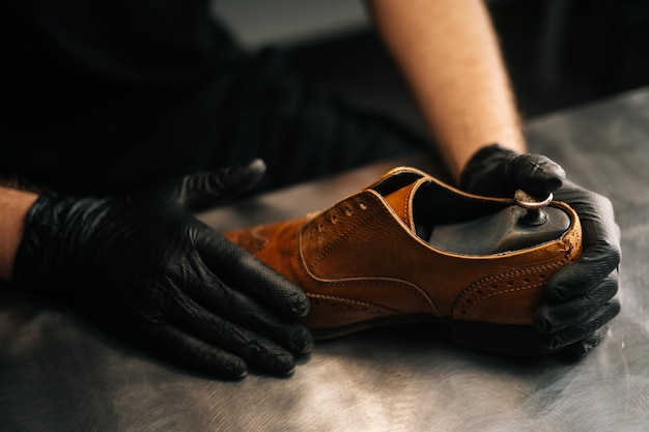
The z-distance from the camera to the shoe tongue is 629 millimetres.
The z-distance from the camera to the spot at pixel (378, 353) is 671 millimetres.
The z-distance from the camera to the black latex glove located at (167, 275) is 659 millimetres.
